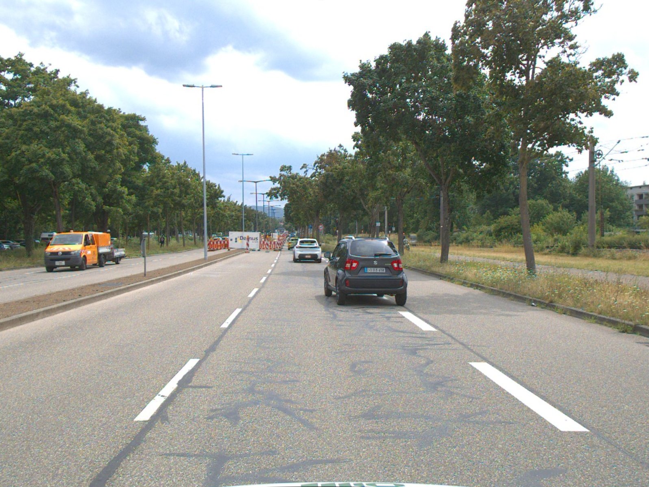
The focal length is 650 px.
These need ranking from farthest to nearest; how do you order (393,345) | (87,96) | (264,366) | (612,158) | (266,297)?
(87,96)
(612,158)
(266,297)
(393,345)
(264,366)

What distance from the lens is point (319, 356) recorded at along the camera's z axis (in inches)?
336

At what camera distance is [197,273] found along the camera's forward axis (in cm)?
2776

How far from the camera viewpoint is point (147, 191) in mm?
66475

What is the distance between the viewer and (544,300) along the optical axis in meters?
15.9

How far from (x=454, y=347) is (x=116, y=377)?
4.77 metres

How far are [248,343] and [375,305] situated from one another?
6.20 metres

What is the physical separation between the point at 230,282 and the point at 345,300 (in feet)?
29.9

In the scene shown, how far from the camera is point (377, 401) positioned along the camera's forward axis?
625cm

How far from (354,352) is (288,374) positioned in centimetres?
169

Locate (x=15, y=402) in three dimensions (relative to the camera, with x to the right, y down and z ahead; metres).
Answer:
(-2.83, 1.39, 5.98)

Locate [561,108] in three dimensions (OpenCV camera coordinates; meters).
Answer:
(6.64, -3.59, 18.39)

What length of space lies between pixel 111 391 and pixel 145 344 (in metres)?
3.06

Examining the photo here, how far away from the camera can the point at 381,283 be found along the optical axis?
575 inches

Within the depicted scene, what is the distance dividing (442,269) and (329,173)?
38.1 m

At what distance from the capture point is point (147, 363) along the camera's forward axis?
794 centimetres

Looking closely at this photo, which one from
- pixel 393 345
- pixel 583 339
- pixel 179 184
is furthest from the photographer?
pixel 179 184

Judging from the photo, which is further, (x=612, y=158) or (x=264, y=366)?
(x=612, y=158)

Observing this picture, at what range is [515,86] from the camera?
794 inches

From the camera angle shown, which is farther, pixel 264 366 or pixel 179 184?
pixel 179 184

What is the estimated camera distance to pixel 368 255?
1489 cm

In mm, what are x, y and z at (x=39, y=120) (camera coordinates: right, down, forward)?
(-18803, -7704, 42909)

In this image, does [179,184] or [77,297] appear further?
[179,184]
